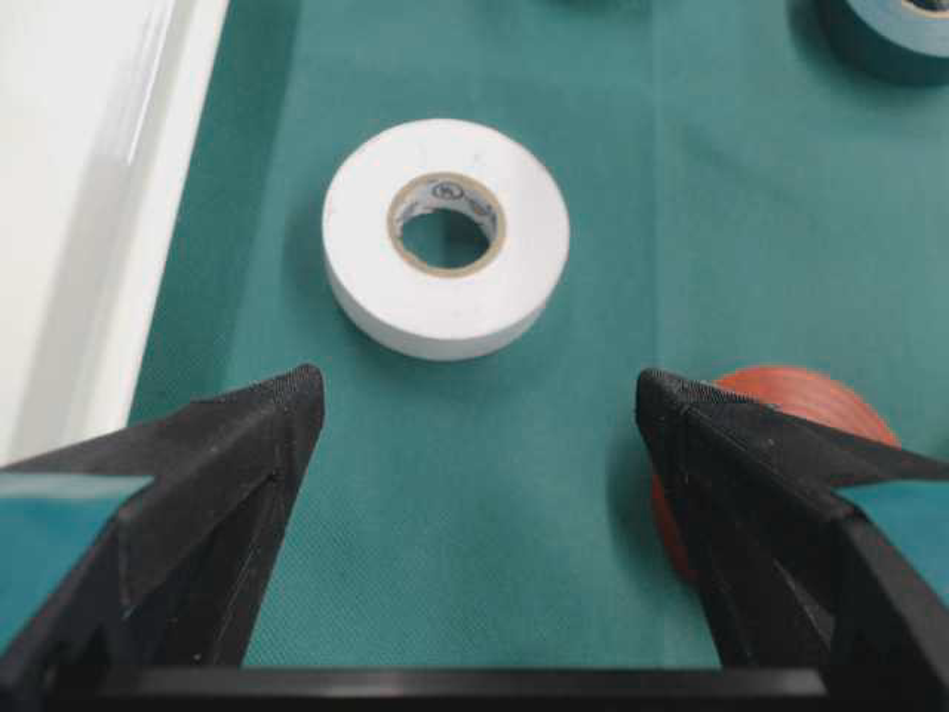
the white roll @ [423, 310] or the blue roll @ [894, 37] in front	white roll
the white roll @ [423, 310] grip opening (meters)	0.073
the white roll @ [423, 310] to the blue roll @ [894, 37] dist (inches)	7.8
